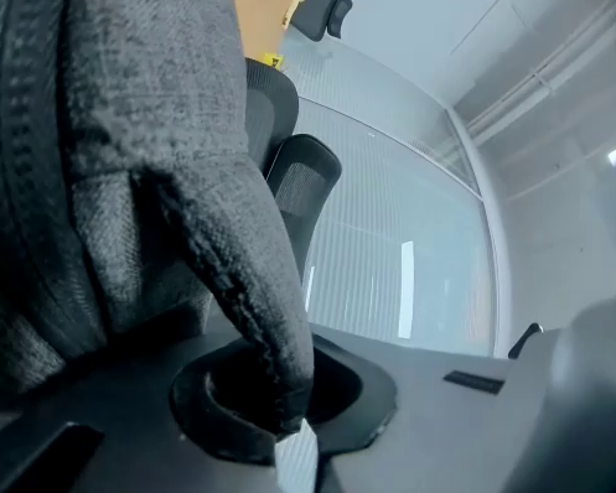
Who's closer to the camera, the surface at (445, 160) or the surface at (413, 254)?
=> the surface at (413, 254)
From the camera's point of view, is the surface at (350, 136) more than 37 centimeters away? Write 1 for yes and 0 for no.
=> 1
What is the range offset of the surface at (362, 240) behind the surface at (291, 97)? Report lengths in centimetres.
=> 37.5 centimeters
